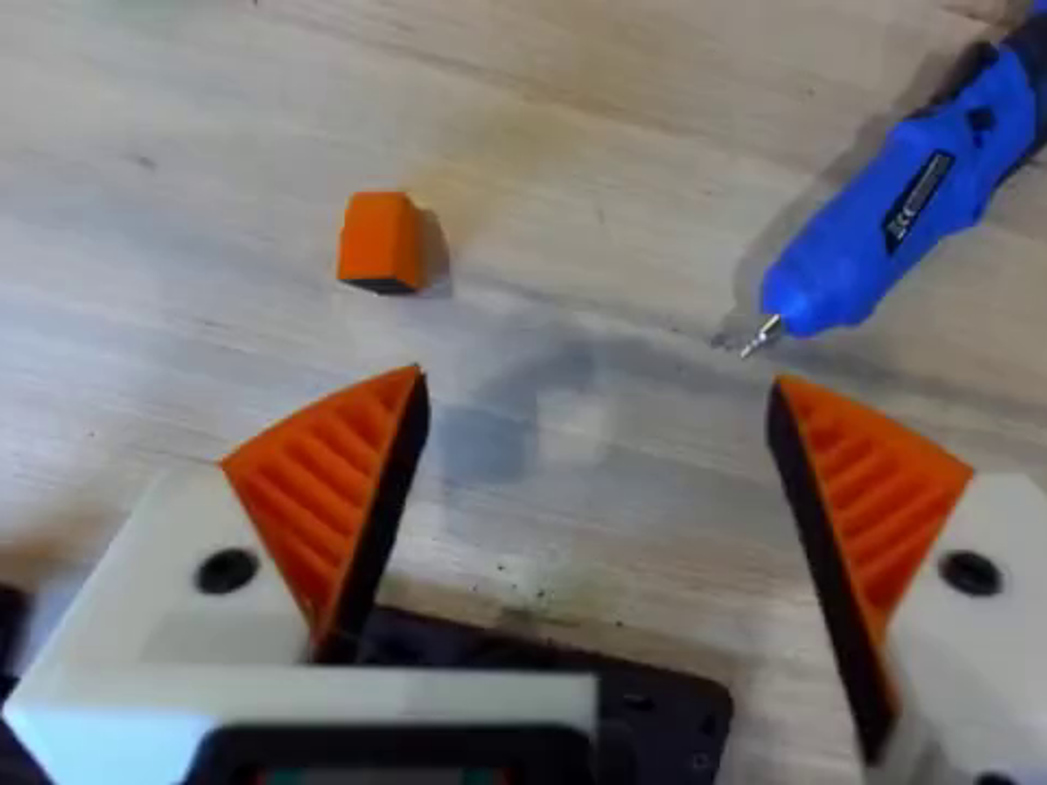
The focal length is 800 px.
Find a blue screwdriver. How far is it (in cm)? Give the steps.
Pixel: (1019, 83)
Edge pixels: (886, 139), (976, 222)
Span in pixels = √((976 − 886)² + (222 − 139)²) = 122 px
Real span ≈ 5.3 cm
Depth = focal length × real span / span in pixels = 800 × 5.3 / 122 = 34.8 cm
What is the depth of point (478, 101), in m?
0.360
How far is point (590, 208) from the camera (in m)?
0.365
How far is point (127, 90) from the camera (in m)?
0.349
